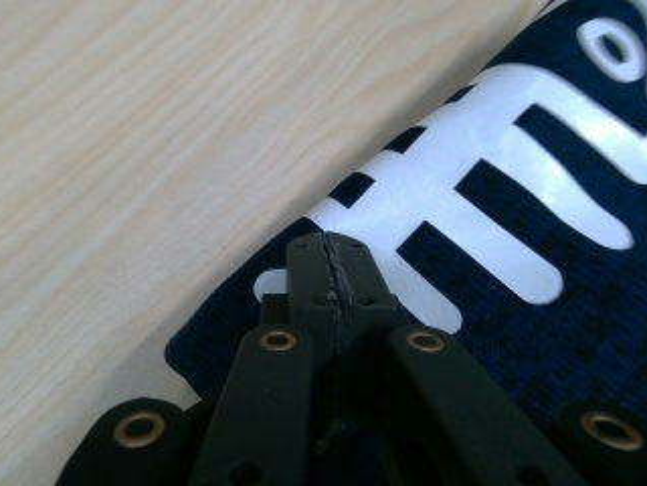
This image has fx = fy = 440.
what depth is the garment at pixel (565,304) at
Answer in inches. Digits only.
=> 4.5
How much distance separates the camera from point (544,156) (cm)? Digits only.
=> 12.8
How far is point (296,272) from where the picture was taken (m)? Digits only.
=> 0.092
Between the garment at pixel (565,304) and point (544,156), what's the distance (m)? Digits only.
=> 0.042
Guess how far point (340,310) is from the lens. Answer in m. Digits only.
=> 0.083
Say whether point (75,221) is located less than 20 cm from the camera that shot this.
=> Yep
